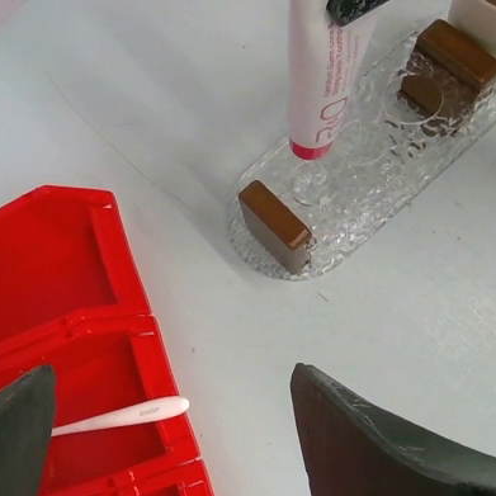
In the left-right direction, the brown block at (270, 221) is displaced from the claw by seven centimetres to the right.
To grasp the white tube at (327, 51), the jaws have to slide right.
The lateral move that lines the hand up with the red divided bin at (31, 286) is fourteen centimetres to the left.
